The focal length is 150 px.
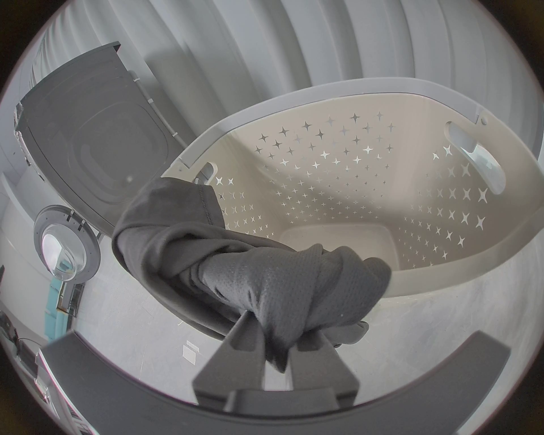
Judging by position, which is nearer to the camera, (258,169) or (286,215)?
(258,169)

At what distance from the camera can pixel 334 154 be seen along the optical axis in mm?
247

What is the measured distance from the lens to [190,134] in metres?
0.538

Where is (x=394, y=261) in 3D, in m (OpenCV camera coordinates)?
(0.302, 0.111, 0.292)

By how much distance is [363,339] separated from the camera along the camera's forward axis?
225 mm

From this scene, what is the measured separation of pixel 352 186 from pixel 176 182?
324 millimetres

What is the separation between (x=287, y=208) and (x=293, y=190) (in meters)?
0.070

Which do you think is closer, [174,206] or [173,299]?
[173,299]

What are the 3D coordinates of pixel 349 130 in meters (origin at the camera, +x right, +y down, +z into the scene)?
(0.127, -0.143, 0.205)

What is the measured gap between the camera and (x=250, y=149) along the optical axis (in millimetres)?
274

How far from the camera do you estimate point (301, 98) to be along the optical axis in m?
0.187

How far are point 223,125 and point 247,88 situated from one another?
38.5cm

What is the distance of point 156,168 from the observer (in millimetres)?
374

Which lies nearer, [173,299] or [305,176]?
[173,299]

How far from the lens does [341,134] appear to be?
0.704 feet

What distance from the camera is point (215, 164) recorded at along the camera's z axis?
0.794 feet

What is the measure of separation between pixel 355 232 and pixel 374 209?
8.6cm
